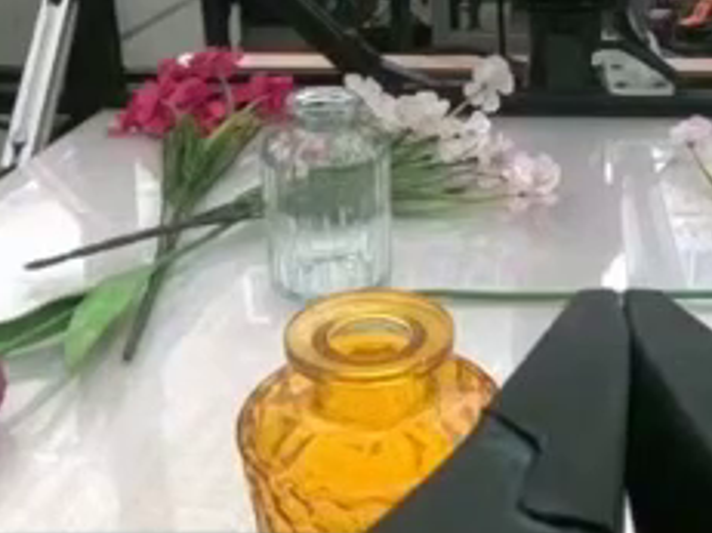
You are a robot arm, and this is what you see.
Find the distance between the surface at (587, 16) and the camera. 70.7 centimeters
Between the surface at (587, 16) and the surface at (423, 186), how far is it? 22.0 centimeters
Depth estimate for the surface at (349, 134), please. 46.4 centimeters
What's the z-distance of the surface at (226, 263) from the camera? 53.9 centimeters
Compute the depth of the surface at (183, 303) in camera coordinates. 50.6 centimeters
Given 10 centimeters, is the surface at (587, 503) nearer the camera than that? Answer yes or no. yes
